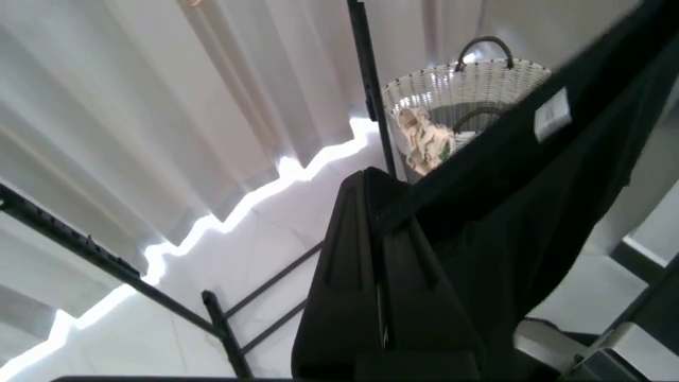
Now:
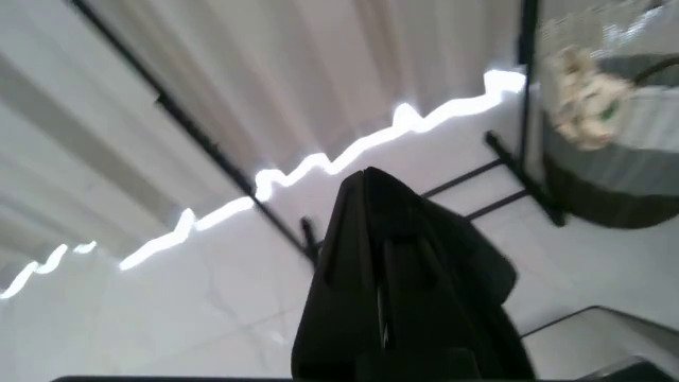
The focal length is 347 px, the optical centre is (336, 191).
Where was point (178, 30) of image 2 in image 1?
[22, 115]
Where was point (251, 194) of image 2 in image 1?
[137, 280]
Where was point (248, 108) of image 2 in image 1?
[122, 185]
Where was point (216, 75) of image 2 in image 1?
[79, 157]
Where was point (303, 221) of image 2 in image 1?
[204, 295]
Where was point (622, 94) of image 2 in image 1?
[449, 139]
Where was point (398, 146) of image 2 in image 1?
[288, 198]
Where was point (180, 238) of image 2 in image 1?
[58, 343]
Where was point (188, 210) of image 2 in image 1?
[60, 311]
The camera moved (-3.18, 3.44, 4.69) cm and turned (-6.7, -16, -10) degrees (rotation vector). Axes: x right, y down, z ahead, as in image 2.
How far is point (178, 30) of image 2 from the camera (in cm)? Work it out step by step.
Match in image 1: (22, 115)
Lens distortion: small
Without the rotation = (22, 115) rotated by (6.7, 16, 10) degrees = (175, 50)
Parallax in y = 50 - 30 = 20 px
Pixels from centre = 50 - 191 = -141 px
Depth = (focal length * move down - pixels from centre * move ahead) / parallax = (347 * 3.44 - (-141) * 4.69) / 20 = (1193.68 - (-661.29)) / 20 = 1854.97 / 20 = 92.7 cm
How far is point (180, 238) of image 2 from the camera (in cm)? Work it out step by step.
Match in image 1: (58, 343)
Lens distortion: small
Without the rotation = (58, 343) rotated by (6.7, 16, 10) degrees = (183, 244)
Parallax in y = 244 - 238 = 6 px, too small to triangulate
Depth ~ 141.2 cm
